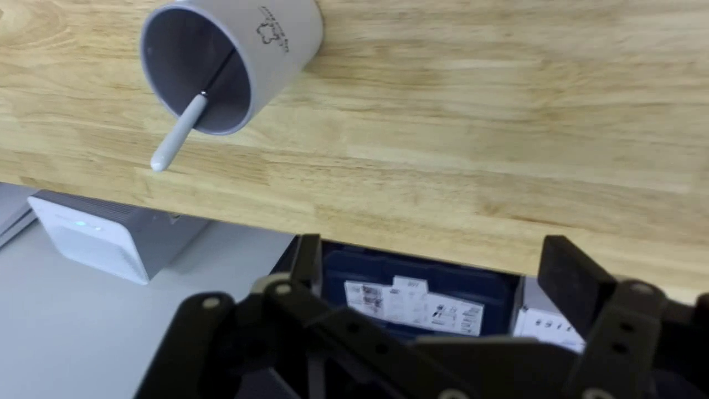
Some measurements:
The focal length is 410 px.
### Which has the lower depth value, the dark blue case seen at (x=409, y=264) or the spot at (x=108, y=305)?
The dark blue case seen at (x=409, y=264)

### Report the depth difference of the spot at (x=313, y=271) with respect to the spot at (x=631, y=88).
Around -16.6 cm

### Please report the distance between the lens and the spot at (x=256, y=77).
Around 24.7 cm

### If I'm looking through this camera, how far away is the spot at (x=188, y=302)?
Around 10.8 cm

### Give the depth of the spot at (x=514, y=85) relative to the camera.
Around 32.1 cm

